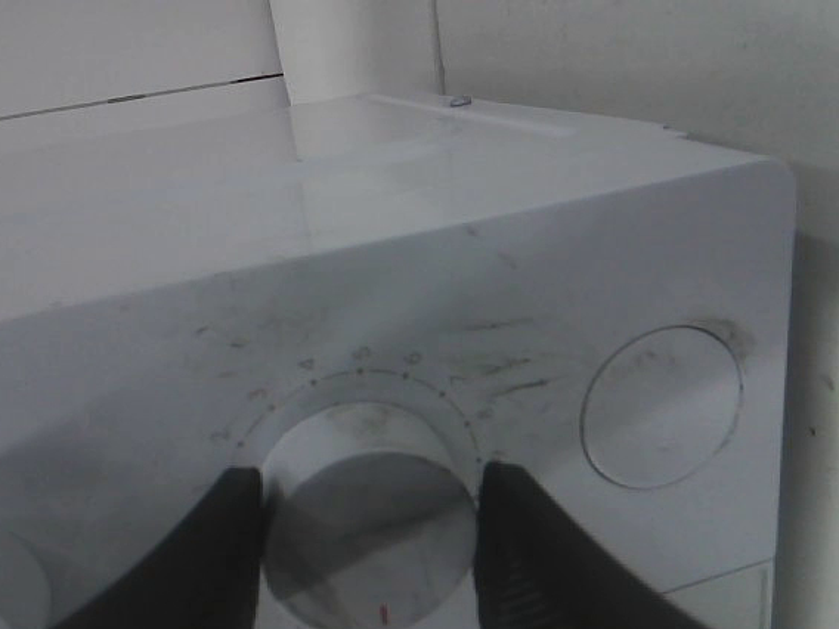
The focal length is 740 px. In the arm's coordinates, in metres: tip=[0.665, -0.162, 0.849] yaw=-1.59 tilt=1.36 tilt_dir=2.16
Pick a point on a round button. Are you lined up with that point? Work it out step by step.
Round button: at (661, 405)
Spot straight below the gripper: (368, 516)
Offset right in the image ≈ -0.014 m (as if seen from straight overhead; perspective puts the point's pixel right of the landing spot)
Offset up in the image ≈ -0.013 m (as if seen from straight overhead; perspective puts the point's pixel above the landing spot)
Image right, in the arm's axes = (cos(yaw), sin(yaw)) = (cos(-1.59), sin(-1.59)) = (-0.019, -1.000)
Image up, in the arm's axes = (-sin(yaw), cos(yaw)) = (1.000, -0.019)
Move = offset right × image right + offset up × image up = -0.014 × (-0.019, -1.000) + (-0.013) × (1.000, -0.019) = (-0.013, 0.014) m
New position = tip + move = (0.665, -0.162) + (-0.013, 0.014) = (0.652, -0.148) m
Distance to move = √((-0.013)² + 0.014²) = 0.019 m
Lined up (within 0.02 m)? 0.019 < 0.02, so yes
